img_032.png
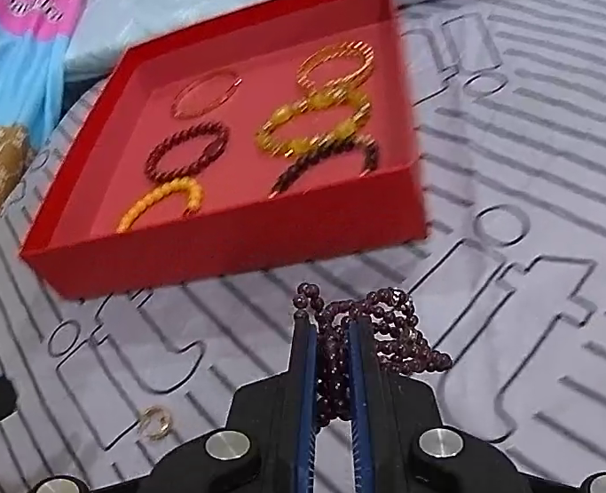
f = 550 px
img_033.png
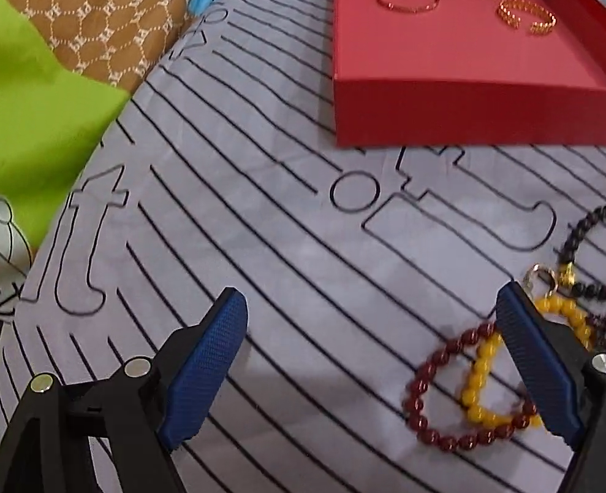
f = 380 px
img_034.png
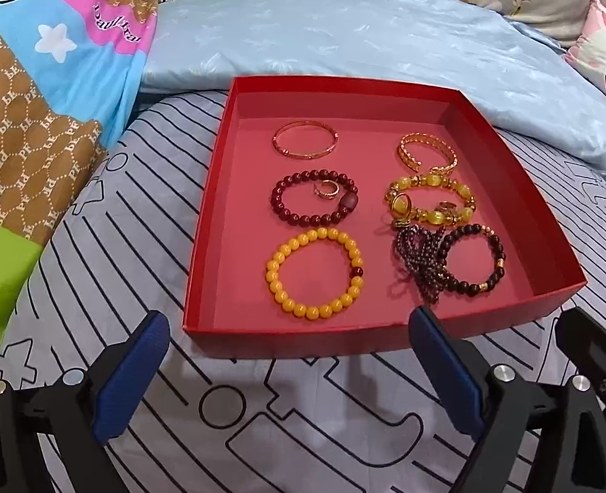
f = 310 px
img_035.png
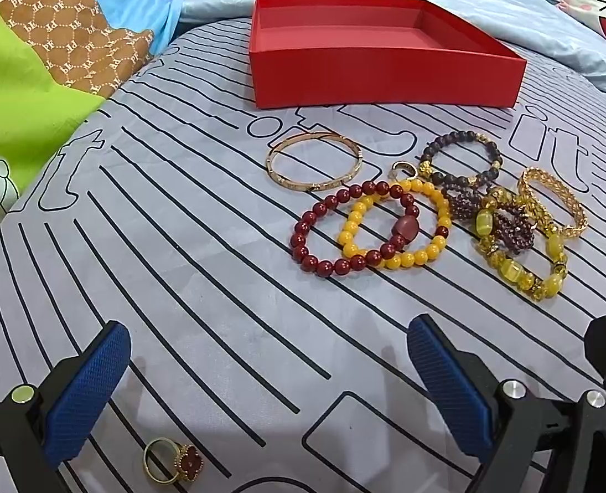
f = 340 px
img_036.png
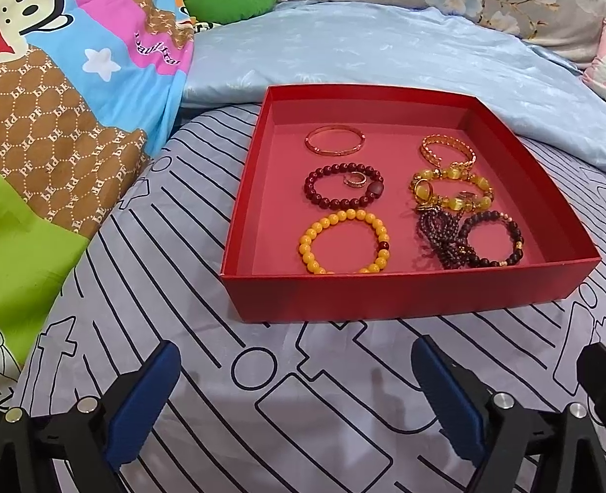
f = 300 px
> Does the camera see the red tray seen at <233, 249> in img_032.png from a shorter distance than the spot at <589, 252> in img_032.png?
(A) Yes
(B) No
B
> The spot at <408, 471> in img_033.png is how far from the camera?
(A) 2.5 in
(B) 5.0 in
B
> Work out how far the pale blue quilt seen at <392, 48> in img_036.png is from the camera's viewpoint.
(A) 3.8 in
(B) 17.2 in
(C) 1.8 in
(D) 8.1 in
B
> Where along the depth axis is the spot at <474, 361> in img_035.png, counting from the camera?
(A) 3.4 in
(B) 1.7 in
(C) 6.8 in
A
